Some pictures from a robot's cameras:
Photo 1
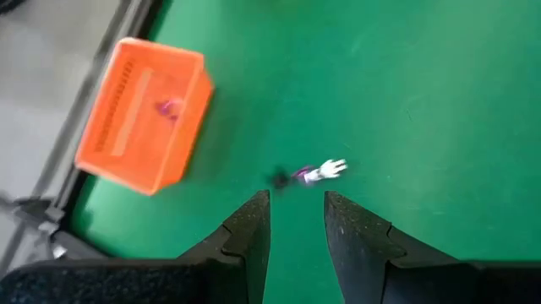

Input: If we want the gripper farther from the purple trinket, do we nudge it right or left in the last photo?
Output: Right.
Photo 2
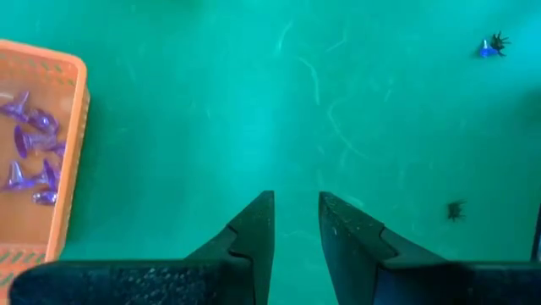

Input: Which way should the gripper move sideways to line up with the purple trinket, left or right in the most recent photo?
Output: Left.
